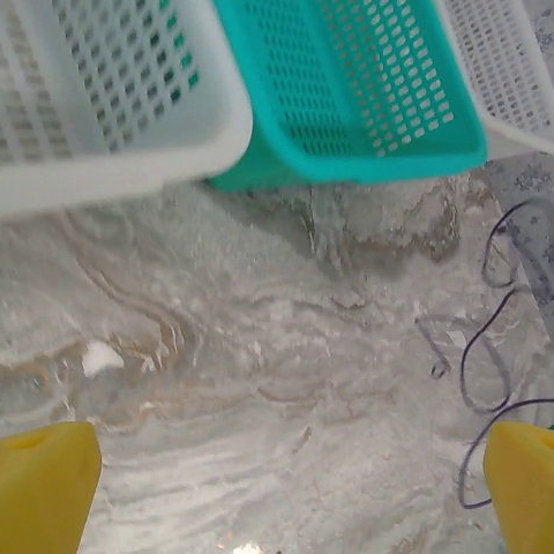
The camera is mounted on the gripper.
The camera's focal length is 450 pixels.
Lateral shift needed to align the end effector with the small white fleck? Left: 102 mm
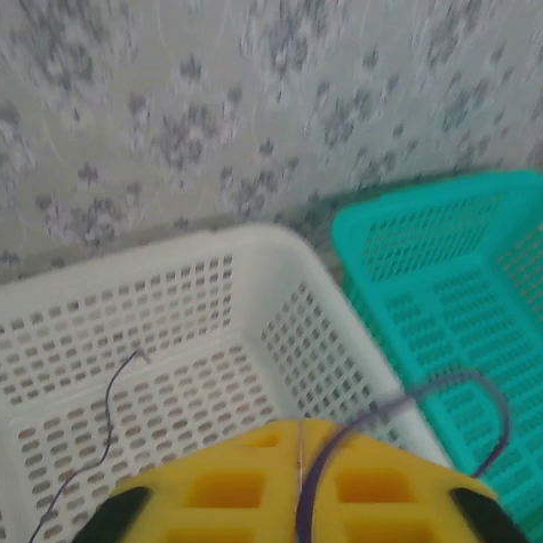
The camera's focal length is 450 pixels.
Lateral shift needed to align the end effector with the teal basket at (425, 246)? Right: 123 mm
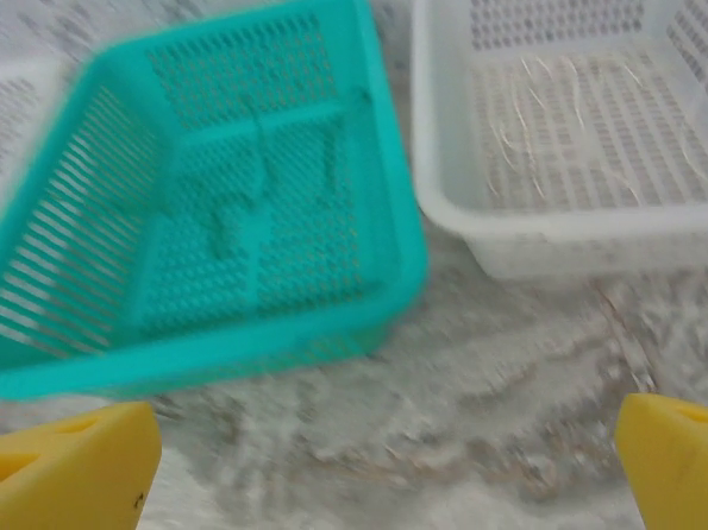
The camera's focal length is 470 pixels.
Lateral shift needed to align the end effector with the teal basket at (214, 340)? Left: 76 mm
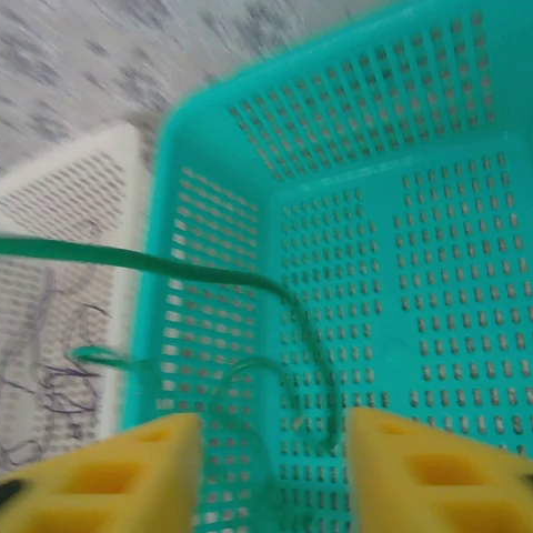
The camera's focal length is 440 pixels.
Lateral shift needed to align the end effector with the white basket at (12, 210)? Left: 259 mm
